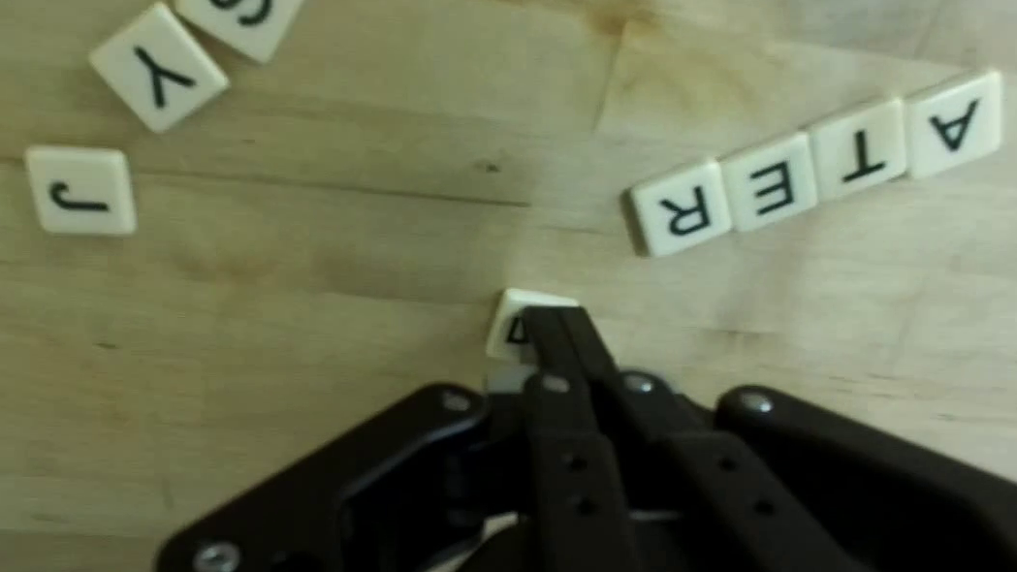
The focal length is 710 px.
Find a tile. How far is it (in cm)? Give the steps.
Pixel: (152, 62)
Edges: (124, 100), (194, 40)
Apparent size = √((194 - 124)² + (100 - 40)²) = 92 px
Physical size ≈ 1.9 cm
Depth = focal length · physical size / apparent size = 710 · 1.9 / 92 = 14.7 cm
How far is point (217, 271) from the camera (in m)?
0.165
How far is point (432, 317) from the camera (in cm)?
17.5
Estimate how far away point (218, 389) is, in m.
0.183
